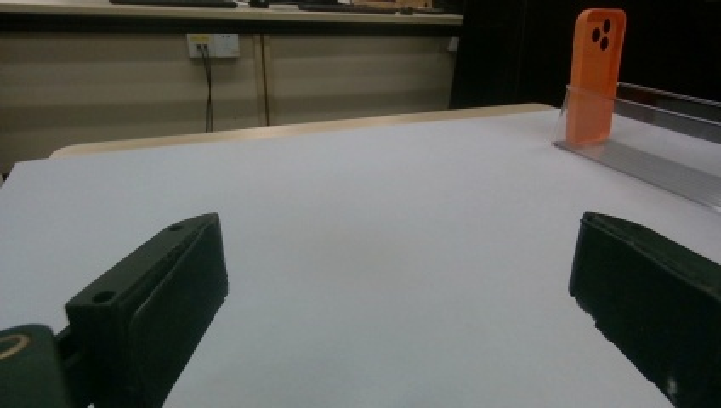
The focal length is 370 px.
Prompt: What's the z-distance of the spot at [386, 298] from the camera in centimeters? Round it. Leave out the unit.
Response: 22

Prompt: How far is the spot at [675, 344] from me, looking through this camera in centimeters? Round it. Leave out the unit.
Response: 7

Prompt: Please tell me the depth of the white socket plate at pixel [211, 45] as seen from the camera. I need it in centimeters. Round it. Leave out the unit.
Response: 129

